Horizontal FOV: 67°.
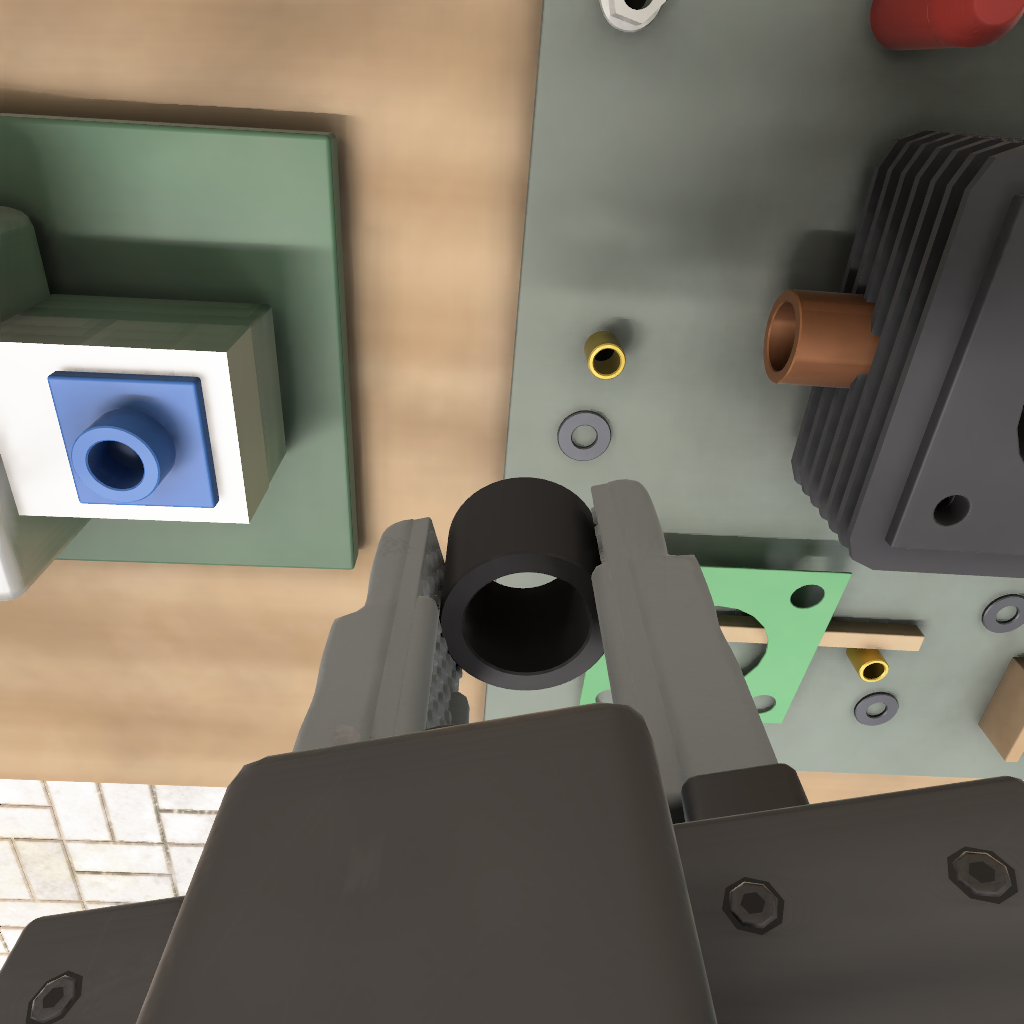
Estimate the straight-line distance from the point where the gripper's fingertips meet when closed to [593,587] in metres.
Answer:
0.04

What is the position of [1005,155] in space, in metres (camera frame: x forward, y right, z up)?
(0.169, 0.108, 0.078)

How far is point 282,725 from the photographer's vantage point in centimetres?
35.2

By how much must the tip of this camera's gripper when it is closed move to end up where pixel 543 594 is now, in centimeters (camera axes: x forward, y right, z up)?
(0.8, 0.4, -0.8)

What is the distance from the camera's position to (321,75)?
0.22m

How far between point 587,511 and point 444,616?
38 mm

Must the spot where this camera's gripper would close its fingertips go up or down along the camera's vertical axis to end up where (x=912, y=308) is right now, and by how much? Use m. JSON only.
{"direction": "up", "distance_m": 0.061}

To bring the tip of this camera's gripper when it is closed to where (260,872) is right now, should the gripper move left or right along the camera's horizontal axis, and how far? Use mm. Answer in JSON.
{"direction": "left", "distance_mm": 18}

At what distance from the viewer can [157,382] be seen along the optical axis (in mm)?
200

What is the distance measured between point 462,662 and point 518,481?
37 millimetres

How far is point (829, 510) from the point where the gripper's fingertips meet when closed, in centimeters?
11.9

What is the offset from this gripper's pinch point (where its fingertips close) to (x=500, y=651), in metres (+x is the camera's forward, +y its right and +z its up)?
(-0.009, -0.005, -0.018)

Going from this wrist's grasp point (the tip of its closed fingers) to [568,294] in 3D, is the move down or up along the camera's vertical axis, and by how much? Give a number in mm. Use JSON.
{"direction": "up", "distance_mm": 79}

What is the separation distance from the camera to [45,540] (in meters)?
0.24

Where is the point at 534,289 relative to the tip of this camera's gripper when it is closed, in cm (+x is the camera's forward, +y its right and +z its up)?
(8.9, 0.5, 8.1)

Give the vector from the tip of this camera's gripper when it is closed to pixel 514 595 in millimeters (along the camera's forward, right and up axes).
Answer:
(9, -2, -9)

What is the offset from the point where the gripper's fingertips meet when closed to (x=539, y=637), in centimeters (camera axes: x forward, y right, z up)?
(-0.4, 0.3, -1.6)

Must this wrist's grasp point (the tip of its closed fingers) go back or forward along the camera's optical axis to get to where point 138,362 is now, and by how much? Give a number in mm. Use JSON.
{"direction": "forward", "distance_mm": 44}

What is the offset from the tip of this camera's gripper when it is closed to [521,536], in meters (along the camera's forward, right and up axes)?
(-0.022, -0.001, 0.005)

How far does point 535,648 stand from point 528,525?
27 mm
